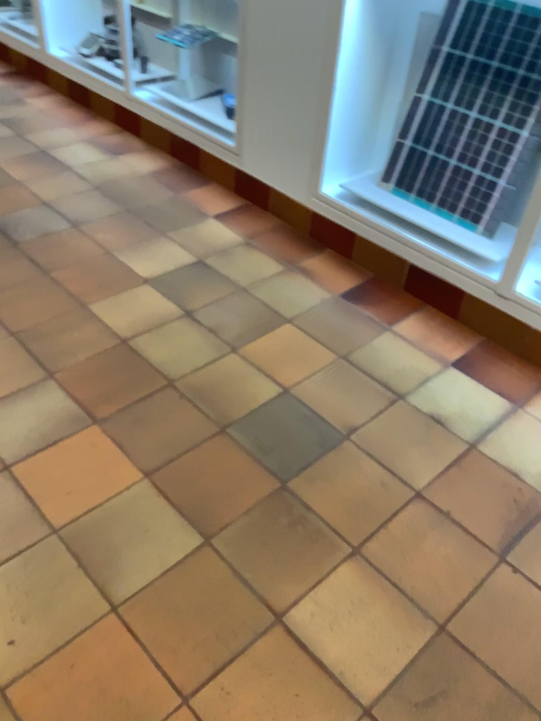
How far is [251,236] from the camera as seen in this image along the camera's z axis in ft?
8.37

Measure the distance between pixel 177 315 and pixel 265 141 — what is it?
0.94 meters

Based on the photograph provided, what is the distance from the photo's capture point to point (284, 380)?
1884 millimetres

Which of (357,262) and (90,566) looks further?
(357,262)

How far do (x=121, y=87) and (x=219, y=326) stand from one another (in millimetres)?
1928

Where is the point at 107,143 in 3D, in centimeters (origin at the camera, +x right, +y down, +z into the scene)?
(-85, -109, 316)

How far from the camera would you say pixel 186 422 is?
173 cm

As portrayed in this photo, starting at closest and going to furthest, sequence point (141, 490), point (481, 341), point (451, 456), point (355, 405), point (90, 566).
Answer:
point (90, 566)
point (141, 490)
point (451, 456)
point (355, 405)
point (481, 341)

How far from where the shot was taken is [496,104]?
6.78 ft

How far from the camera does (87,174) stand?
287 centimetres

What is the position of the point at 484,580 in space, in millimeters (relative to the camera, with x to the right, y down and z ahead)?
(501, 529, 1410)

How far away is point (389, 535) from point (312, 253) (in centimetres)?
133

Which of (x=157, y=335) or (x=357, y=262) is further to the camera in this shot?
(x=357, y=262)

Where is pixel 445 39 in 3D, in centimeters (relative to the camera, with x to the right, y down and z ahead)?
(62, -111, 215)

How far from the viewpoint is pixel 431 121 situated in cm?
223

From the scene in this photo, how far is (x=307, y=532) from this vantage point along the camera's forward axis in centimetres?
148

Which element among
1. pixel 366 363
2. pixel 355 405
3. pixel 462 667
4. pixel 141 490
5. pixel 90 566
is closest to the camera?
pixel 462 667

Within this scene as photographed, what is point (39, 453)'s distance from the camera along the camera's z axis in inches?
62.9

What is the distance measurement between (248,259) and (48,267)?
2.49 ft

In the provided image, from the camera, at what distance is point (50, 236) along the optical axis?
2.42 meters

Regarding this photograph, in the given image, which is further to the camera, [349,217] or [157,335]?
[349,217]

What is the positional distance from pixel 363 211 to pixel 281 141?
1.53 ft

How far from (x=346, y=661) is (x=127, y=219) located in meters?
1.94
